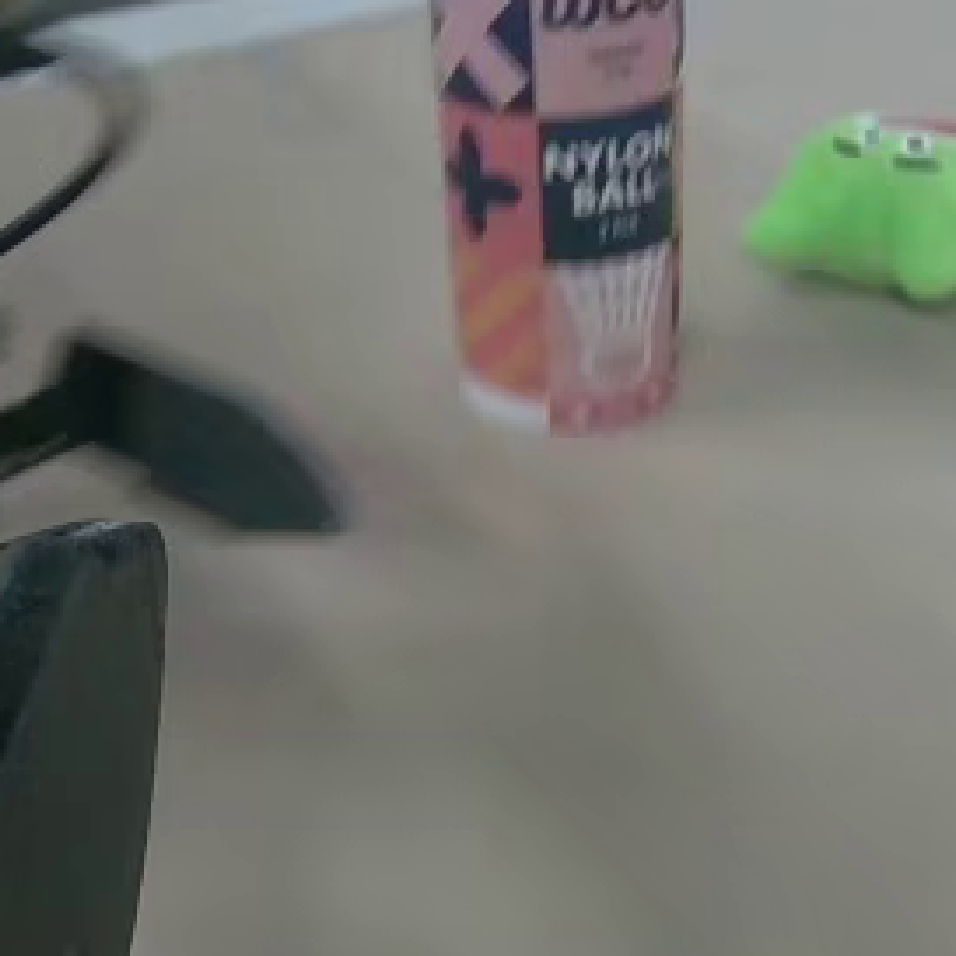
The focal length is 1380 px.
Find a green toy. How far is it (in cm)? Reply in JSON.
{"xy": [919, 208], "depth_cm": 41.0}
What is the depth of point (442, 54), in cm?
34.5
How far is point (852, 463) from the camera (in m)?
0.357
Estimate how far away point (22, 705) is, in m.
0.069
